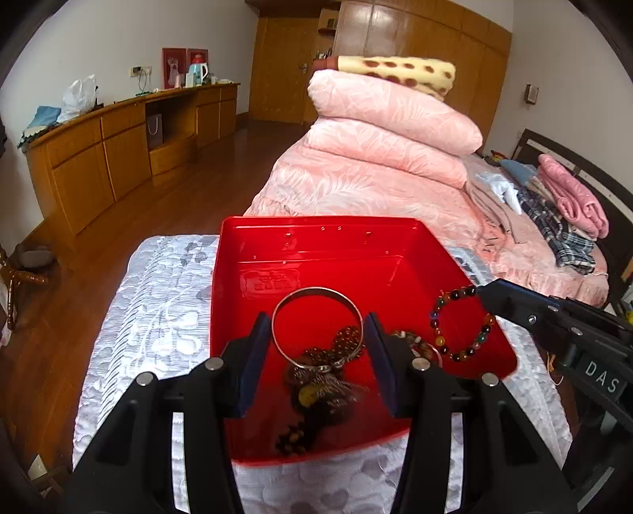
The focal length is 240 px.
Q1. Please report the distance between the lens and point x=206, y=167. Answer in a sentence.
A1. I'd say 5.5 feet.

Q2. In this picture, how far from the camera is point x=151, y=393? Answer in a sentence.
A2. It's roughly 0.2 feet from the lens.

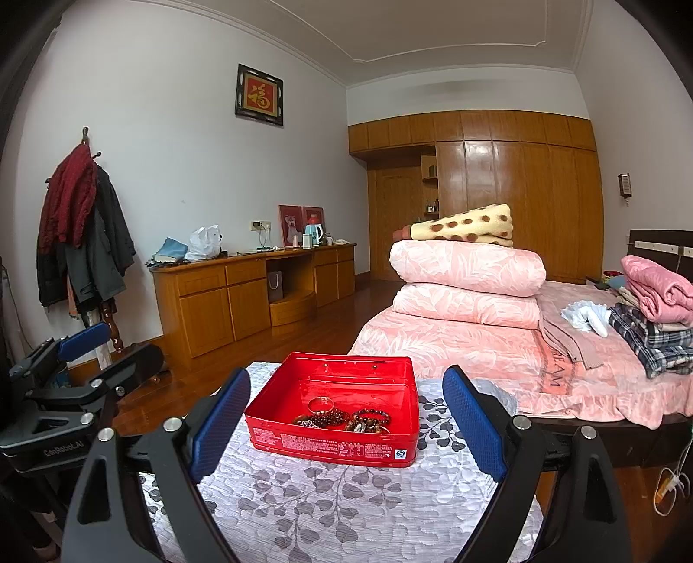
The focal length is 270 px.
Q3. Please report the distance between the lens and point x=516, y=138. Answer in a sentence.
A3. I'd say 8.0 feet.

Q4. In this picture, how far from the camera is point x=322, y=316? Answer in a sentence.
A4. It's roughly 8.3 feet from the lens.

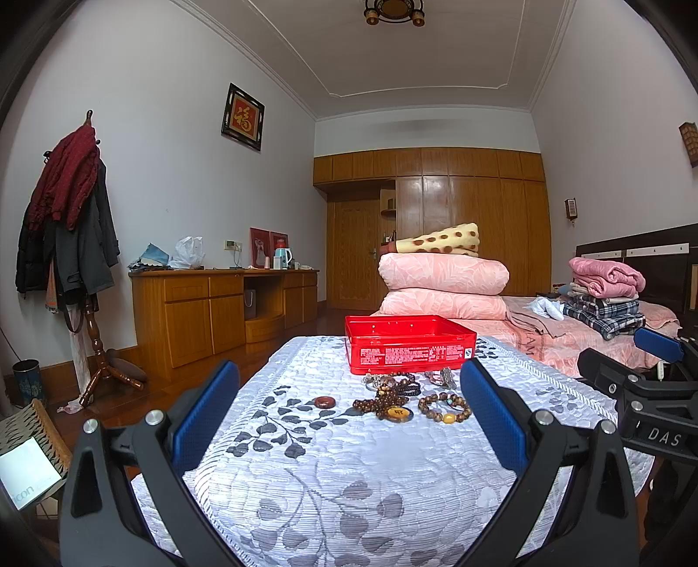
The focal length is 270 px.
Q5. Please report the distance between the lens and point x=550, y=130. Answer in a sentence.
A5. I'd say 8.1 feet.

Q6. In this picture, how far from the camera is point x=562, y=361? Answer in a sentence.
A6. It's roughly 2.8 feet from the lens.

